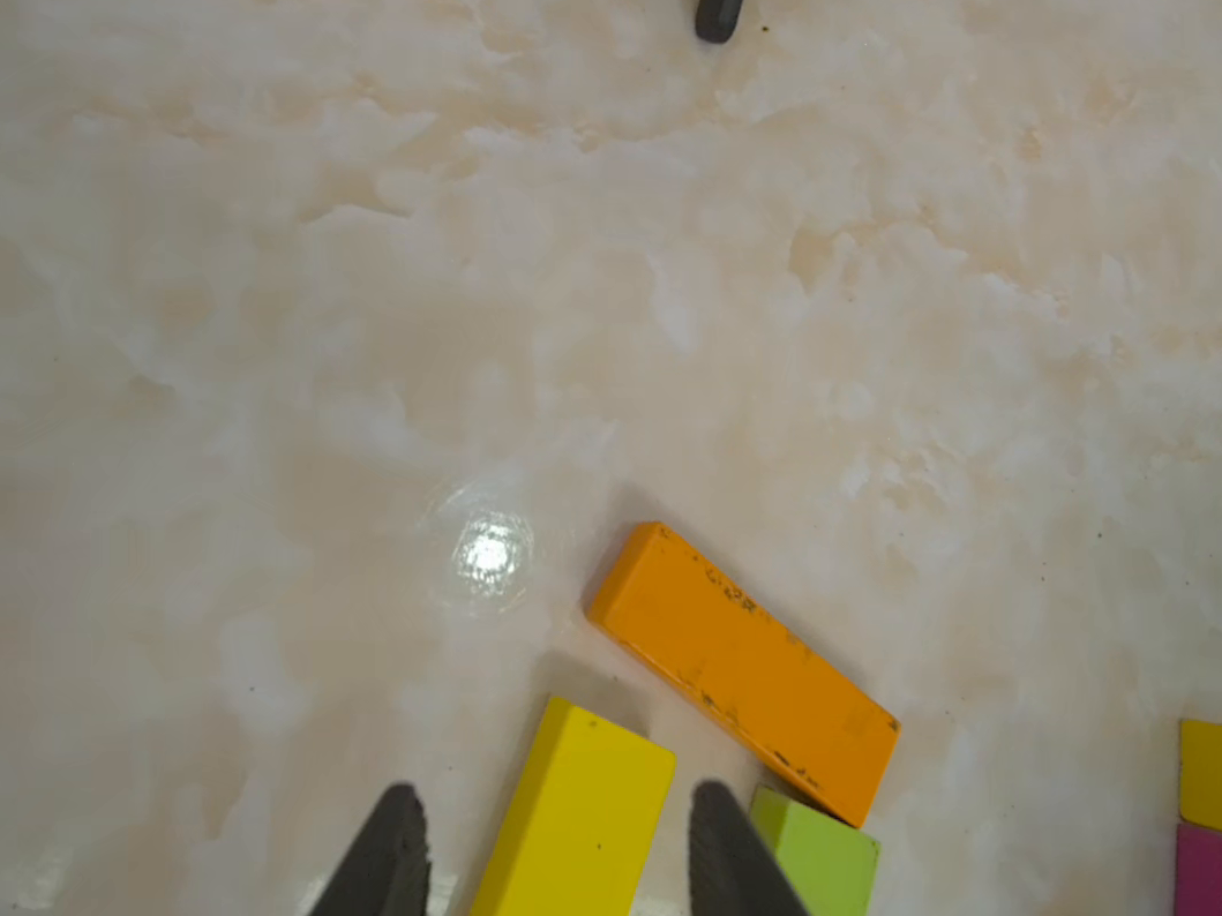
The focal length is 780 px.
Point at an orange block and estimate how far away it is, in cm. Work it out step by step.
Pixel: (667, 608)
Edge pixels: (616, 563), (879, 780)
Apparent size = sqrt((879 - 616)^2 + (780 - 563)^2) = 341 px
True size ≈ 8.8 cm
Depth = focal length * true size / apparent size = 780 * 8.8 / 341 = 20.1 cm
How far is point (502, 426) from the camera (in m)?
0.20
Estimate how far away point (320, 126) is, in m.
0.20
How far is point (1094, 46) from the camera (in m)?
0.31
